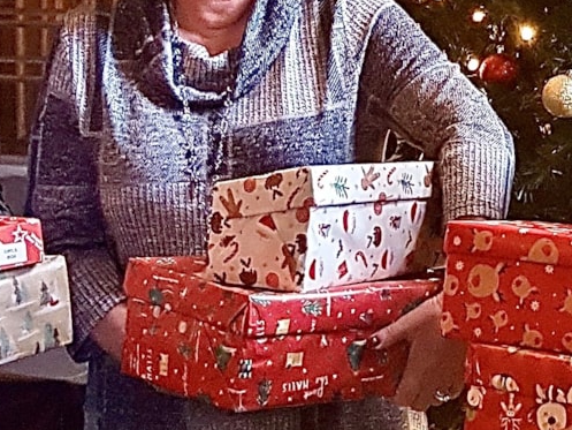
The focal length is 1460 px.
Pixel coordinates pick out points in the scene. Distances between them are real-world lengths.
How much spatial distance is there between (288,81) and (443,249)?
0.27 meters

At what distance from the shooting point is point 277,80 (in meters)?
1.66

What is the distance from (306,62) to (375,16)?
0.34 feet

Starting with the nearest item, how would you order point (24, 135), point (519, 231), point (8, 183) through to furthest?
point (519, 231), point (8, 183), point (24, 135)

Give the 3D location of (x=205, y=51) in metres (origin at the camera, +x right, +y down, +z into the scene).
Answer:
(-0.09, -0.19, 1.70)

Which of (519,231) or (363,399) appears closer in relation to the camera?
(519,231)

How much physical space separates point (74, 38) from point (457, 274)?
578mm

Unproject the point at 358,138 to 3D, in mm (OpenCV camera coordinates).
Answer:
(84, -88, 1693)

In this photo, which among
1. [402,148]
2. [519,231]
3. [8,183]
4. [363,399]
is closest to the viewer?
[519,231]

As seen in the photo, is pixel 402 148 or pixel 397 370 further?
pixel 402 148

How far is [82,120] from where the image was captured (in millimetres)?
1691

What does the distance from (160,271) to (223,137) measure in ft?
0.56

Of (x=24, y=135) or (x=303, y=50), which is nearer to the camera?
(x=303, y=50)

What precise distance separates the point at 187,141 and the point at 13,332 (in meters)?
0.29

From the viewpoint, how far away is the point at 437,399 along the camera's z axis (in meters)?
1.56

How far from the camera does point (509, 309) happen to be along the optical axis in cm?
138

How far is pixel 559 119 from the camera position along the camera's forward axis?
2.21m

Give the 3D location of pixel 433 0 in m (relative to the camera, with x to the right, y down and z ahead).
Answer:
(0.24, -0.35, 2.36)

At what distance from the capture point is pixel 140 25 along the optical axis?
1711mm

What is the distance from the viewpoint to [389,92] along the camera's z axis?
5.51 ft

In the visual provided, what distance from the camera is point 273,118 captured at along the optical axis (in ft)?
5.41

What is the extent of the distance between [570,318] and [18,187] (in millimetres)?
4055

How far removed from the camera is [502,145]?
160cm
